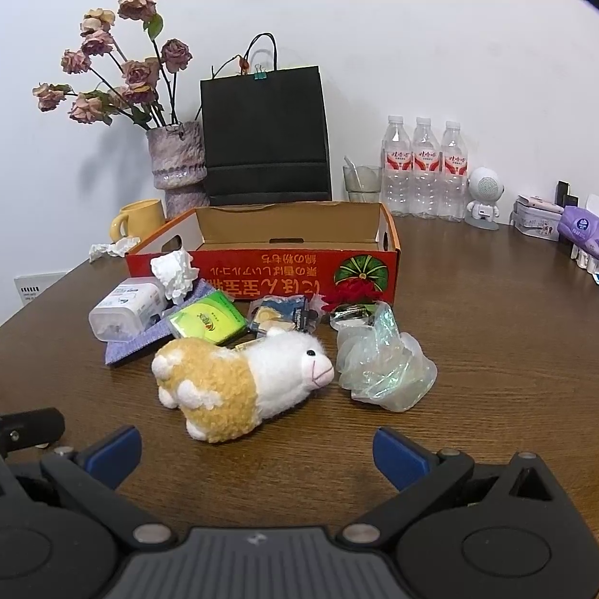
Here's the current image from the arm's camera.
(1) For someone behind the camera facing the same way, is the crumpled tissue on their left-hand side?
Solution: Yes.
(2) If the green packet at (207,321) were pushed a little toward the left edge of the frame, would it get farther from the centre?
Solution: Yes.
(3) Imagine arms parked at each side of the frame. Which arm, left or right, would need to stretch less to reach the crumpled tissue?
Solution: Left.
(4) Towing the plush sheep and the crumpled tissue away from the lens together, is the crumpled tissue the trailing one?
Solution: No.
